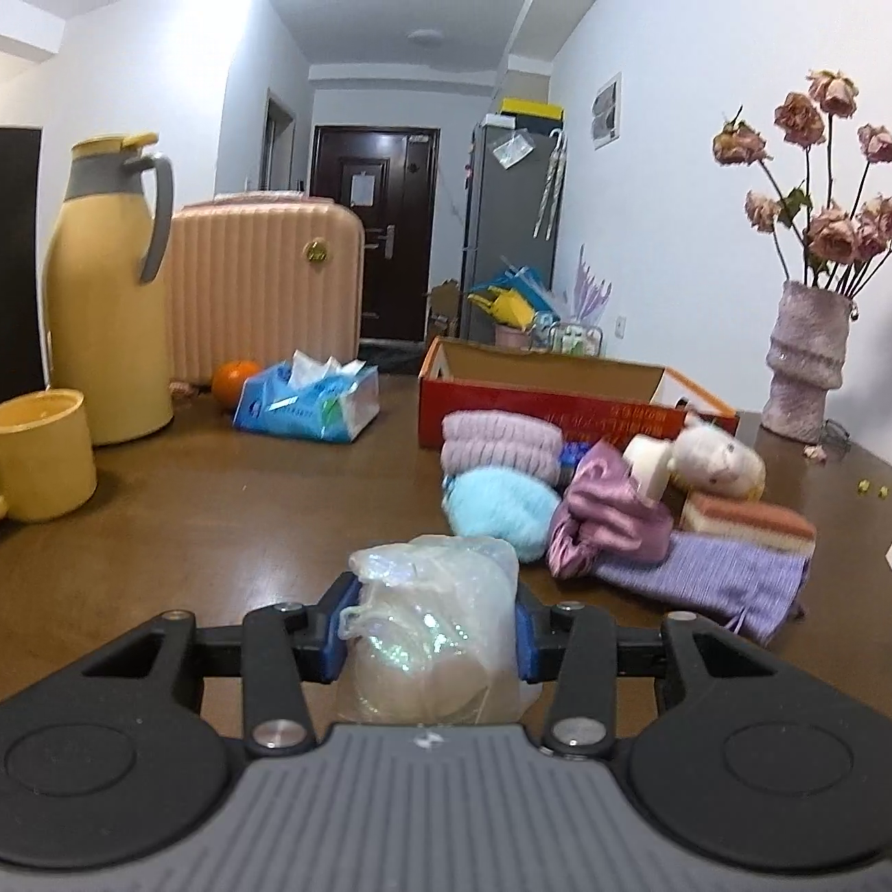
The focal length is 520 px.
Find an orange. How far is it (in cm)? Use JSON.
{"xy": [233, 381], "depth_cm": 54.0}
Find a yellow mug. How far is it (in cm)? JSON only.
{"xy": [26, 457], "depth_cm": 28.8}
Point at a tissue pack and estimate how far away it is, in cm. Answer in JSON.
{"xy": [311, 402], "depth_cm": 49.2}
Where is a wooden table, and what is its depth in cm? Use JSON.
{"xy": [194, 536], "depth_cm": 32.4}
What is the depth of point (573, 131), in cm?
251.2
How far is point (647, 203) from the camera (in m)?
1.663
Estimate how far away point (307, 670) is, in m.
0.096
